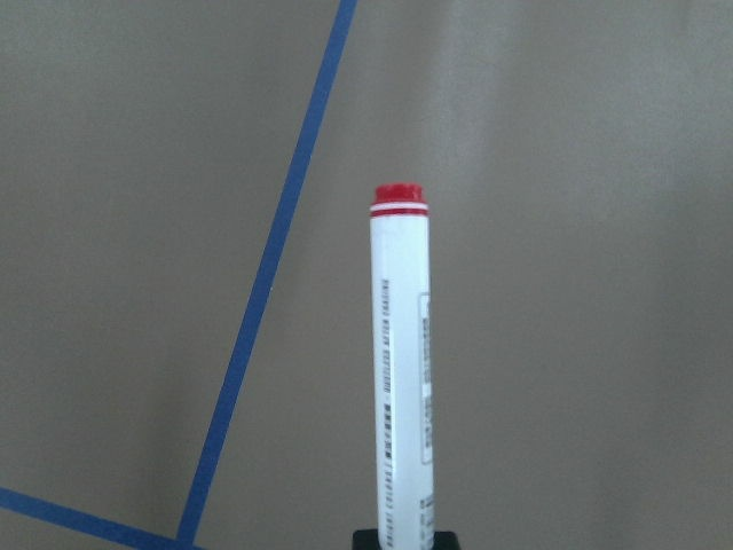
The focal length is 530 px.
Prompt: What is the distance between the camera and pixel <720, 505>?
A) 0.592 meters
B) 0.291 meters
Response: B

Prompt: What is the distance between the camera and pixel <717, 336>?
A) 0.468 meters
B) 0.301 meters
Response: B

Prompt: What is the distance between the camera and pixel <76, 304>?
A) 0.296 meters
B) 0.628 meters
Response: A

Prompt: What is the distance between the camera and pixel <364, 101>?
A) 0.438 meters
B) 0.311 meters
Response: B

